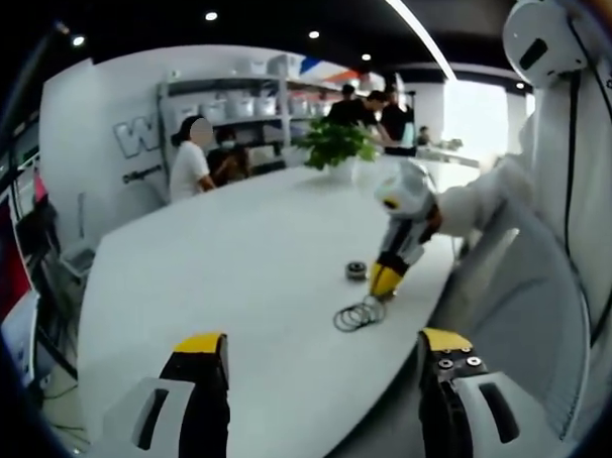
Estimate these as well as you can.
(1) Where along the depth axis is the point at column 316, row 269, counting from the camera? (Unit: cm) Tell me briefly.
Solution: I'd say 40.9cm.
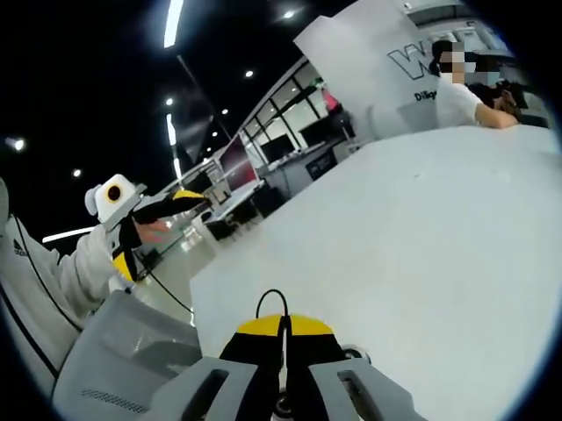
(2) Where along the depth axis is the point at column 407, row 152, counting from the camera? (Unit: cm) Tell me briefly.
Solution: I'd say 53.4cm.
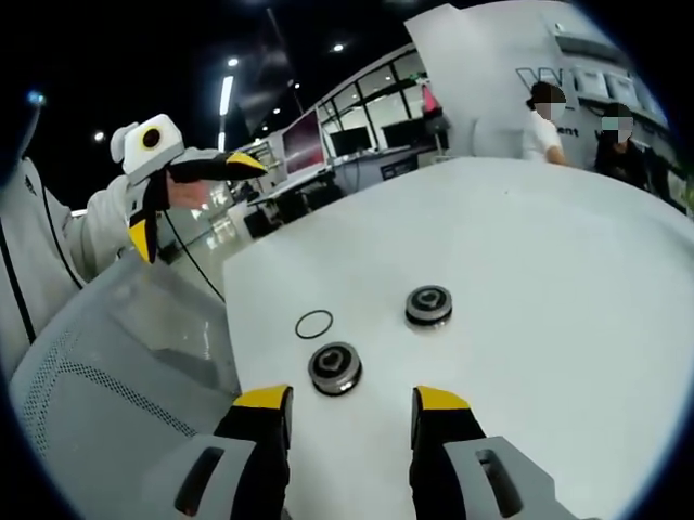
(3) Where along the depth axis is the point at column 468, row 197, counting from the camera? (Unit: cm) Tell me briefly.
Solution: I'd say 43.5cm.
